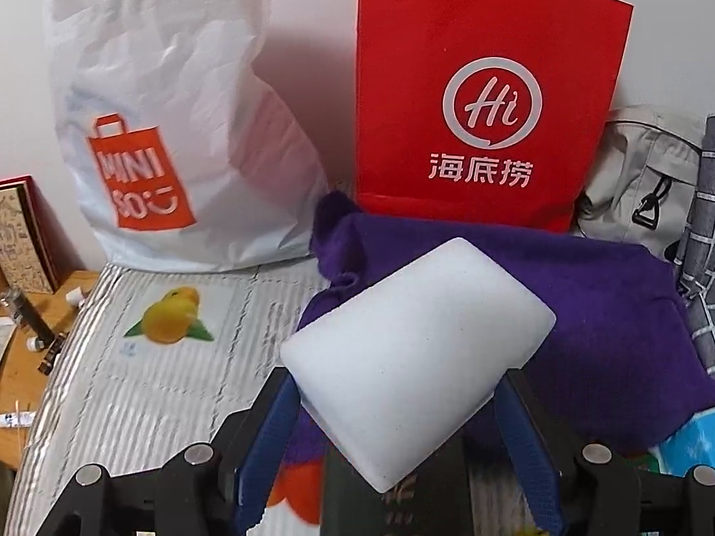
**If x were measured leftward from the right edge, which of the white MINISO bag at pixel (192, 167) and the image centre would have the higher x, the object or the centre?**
The object.

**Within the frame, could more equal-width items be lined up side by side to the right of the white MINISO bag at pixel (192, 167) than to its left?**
Yes.

